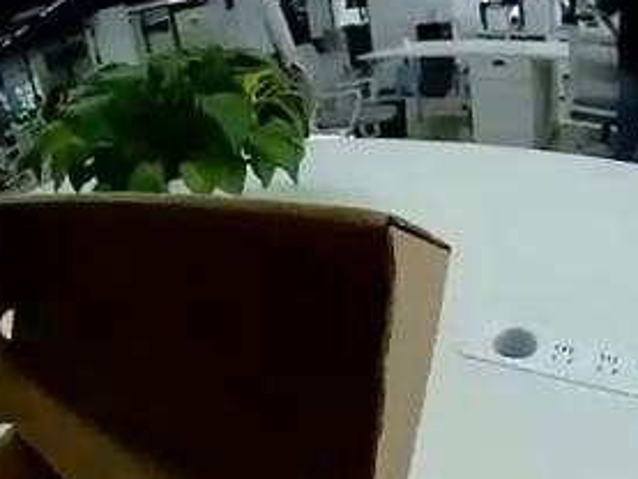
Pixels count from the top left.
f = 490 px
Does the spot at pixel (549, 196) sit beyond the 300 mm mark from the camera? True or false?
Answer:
true
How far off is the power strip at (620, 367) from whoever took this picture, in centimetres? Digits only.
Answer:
34.2
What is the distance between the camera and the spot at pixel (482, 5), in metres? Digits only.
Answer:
4.991
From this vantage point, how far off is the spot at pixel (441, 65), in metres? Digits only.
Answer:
4.196
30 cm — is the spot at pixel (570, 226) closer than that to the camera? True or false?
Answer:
false
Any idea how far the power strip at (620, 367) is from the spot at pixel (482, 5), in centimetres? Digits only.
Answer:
569.7
